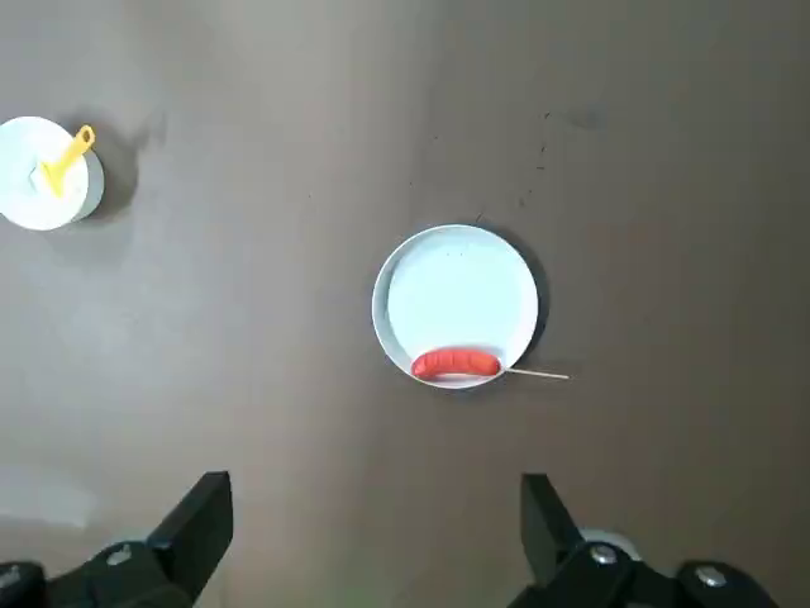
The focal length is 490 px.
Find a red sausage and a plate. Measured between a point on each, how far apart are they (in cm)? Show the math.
Red sausage: pixel (471, 361), depth: about 54.1 cm
Plate: pixel (453, 285), depth: about 55.5 cm
Gap in the image plane: about 8.6 cm
Depth gap = 55.5 - 54.1 = 1.4 cm
Total distance = sqrt(gap in the image plane^2 + depth gap^2) = sqrt(8.6^2 + 1.4^2) = 8.7 cm
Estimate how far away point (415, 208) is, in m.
0.550
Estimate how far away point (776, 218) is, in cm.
52.7
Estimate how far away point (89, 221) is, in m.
0.573
